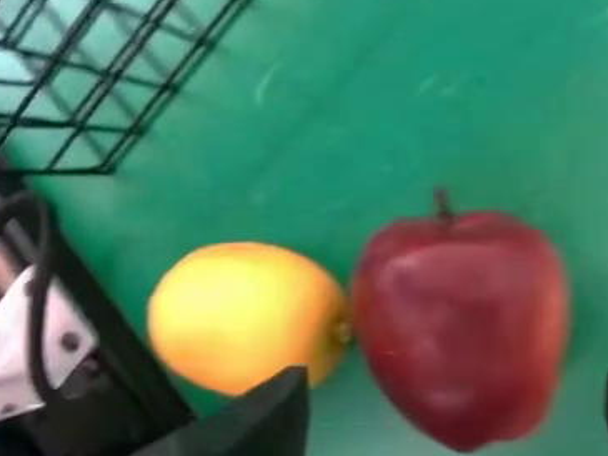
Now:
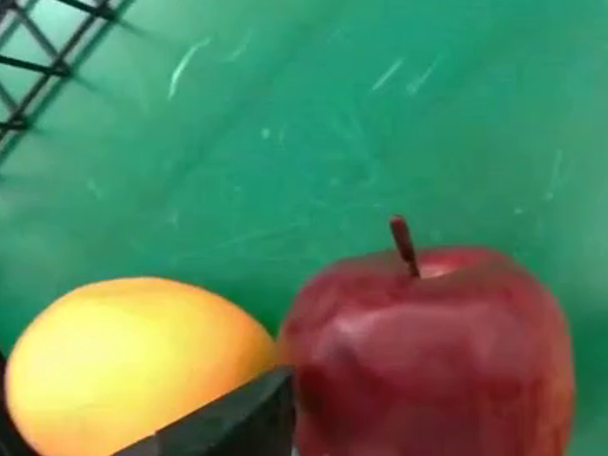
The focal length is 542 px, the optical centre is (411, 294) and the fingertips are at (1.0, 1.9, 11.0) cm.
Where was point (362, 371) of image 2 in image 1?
[413, 291]
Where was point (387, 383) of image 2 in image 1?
[436, 299]
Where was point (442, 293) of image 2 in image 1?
[474, 239]
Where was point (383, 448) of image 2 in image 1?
[433, 346]
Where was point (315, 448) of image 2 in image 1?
[381, 349]
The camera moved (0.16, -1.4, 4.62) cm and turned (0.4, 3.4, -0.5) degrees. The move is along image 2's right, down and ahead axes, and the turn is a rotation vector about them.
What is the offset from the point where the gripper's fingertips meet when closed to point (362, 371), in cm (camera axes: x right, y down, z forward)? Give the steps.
In image 1: (413, 291)
Lens distortion: small
Corrected for the turn = (413, 291) rotated by (-0.4, -3.4, 0.5) degrees = (381, 295)
Disparity in y = 295 − 371 = -76 px
Pixels from centre = 295 − 294 = 1 px
Depth = (focal length × move down − pixels from centre × move ahead) ÷ disparity = (542 × (-1.4) − 1 × 4.62) ÷ (-76) = (-758.8 − 4.62) ÷ (-76) = -763.42 ÷ (-76) = 10.0 cm
Right of the camera = (x − centre x) × depth ÷ focal length = (362 − 411) × 10.0 ÷ 542 = -0.9 cm
Down from the camera = (y − centre y) × depth ÷ focal length = (371 − 294) × 10.0 ÷ 542 = 1.4 cm
From the fingertips = (right, down, depth) − fingertips = (-0.9, 1.4, 10.0) − (1.0, 1.9, 11.0) = (-1.9, -0.5, -1.0) cm
Between the fingers? yes
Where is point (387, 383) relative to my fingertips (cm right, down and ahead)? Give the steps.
In image 1: (436, 299)
Lens distortion: small
Corrected for the turn = (436, 299) rotated by (-0.4, -3.4, 0.5) degrees = (404, 303)
Disparity in y = 303 − 383 = -80 px
Pixels from centre = 303 − 294 = 9 px
Depth = (focal length × move down − pixels from centre × move ahead) ÷ disparity = (542 × (-1.4) − 9 × 4.62) ÷ (-80) = (-758.8 − 41.58) ÷ (-80) = -800.38 ÷ (-80) = 10.0 cm
Right of the camera = (x − centre x) × depth ÷ focal length = (387 − 411) × 10.0 ÷ 542 = -0.4 cm
Down from the camera = (y − centre y) × depth ÷ focal length = (383 − 294) × 10.0 ÷ 542 = 1.6 cm
From the fingertips = (right, down, depth) − fingertips = (-0.4, 1.6, 10.0) − (1.0, 1.9, 11.0) = (-1.4, -0.3, -1.0) cm
Between the fingers? yes
